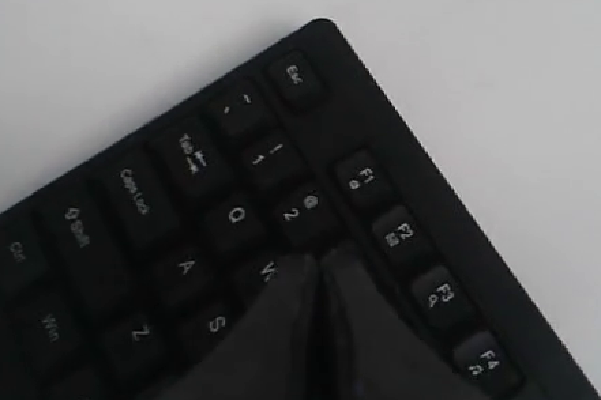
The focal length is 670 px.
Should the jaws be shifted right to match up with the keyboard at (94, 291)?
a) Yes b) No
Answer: b
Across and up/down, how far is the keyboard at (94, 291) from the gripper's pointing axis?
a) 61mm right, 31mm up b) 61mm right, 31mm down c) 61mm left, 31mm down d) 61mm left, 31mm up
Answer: c
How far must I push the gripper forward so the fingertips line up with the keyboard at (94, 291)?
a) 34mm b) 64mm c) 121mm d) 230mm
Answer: b
